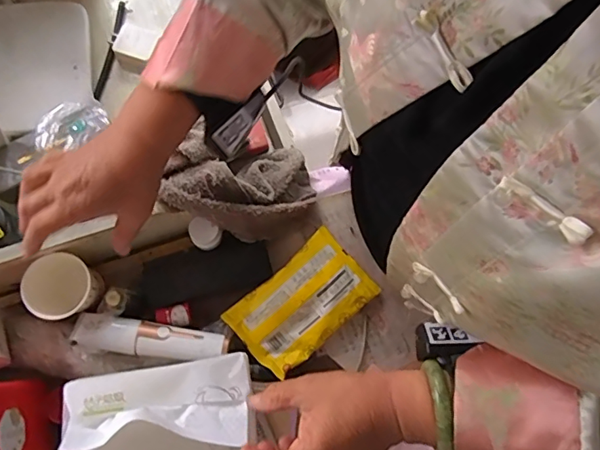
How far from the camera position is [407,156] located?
0.992 ft

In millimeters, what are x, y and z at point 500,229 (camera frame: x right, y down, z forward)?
(107, 3, 267)

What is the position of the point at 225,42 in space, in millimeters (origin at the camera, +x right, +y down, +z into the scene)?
(-60, -147, 395)

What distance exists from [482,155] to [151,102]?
0.27 metres

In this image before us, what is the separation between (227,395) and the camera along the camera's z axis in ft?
1.50

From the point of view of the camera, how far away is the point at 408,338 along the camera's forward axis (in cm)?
61.0

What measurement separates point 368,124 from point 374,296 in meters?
0.33

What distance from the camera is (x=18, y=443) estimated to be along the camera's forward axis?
48.8 cm

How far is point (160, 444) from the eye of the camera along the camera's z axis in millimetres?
409

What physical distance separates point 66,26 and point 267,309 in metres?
0.46

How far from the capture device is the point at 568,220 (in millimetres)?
237

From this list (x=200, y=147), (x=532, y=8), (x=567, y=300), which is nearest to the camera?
(x=532, y=8)

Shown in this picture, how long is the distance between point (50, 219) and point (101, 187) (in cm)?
5.3

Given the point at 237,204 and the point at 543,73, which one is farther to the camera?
the point at 237,204

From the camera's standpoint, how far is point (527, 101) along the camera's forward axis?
0.24m

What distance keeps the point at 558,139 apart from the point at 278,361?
0.43 meters

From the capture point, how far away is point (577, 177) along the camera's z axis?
0.23 meters

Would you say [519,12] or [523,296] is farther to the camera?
[523,296]

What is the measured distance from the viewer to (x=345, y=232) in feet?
2.10

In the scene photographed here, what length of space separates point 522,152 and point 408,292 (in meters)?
0.22

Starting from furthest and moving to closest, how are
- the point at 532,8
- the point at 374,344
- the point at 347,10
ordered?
the point at 374,344 > the point at 347,10 > the point at 532,8

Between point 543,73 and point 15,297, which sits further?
point 15,297

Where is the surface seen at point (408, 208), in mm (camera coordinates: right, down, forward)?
(72, -11, 327)
